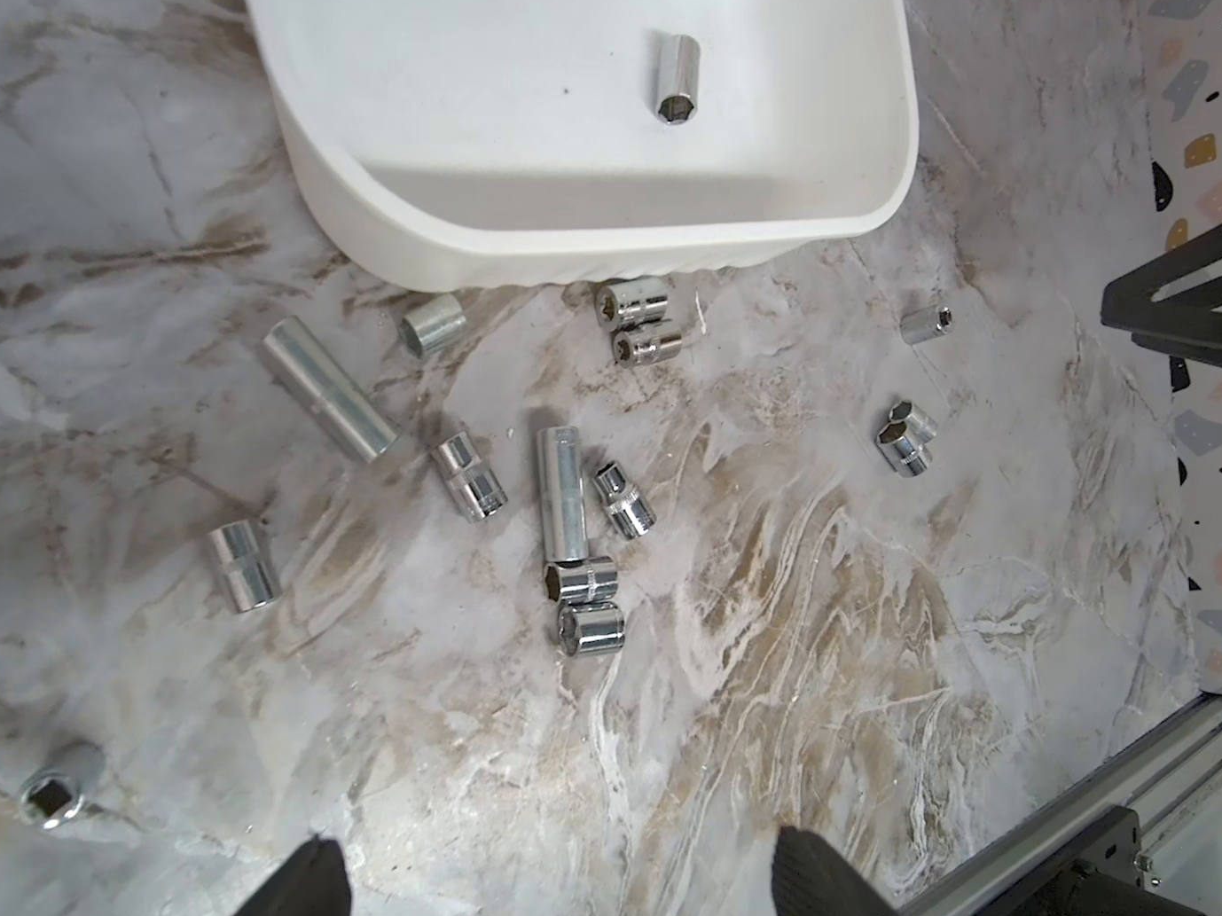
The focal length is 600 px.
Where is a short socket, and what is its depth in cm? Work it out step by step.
Location: (592, 626)
Edges: (557, 630), (623, 628)
Apparent size = sqrt((623 - 557)**2 + (630 - 628)**2) = 66 px
Physical size ~ 2.6 cm
Distance from the camera = focal length * physical size / apparent size = 600 * 2.6 / 66 = 23.6 cm
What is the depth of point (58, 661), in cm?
16.8
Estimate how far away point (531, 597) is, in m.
0.23
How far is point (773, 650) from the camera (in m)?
0.29
